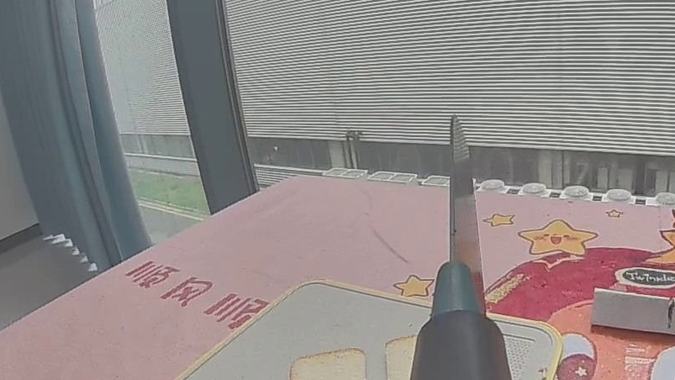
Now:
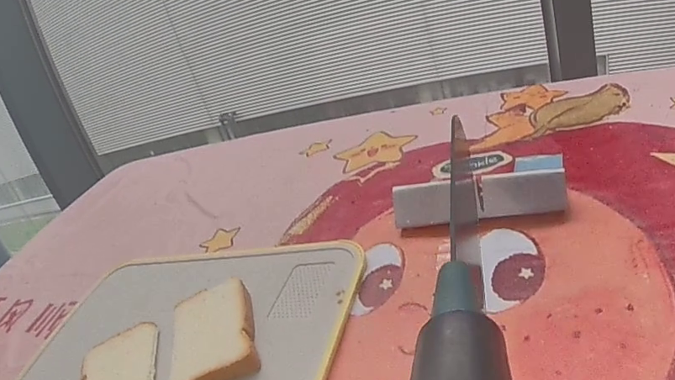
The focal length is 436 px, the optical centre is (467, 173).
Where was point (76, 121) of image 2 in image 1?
[239, 112]
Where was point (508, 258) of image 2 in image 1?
out of view
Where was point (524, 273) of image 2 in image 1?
out of view
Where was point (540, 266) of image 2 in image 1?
out of view
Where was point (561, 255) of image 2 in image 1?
out of view
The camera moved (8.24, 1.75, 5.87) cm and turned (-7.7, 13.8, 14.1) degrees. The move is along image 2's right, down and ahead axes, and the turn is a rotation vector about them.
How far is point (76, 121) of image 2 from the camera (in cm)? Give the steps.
Match in image 1: (239, 112)
Lens distortion: too large to triangulate
Depth ≈ 106.3 cm
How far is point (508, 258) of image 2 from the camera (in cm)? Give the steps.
Match in image 1: out of view, so can't triangulate
Depth ≈ 25.2 cm
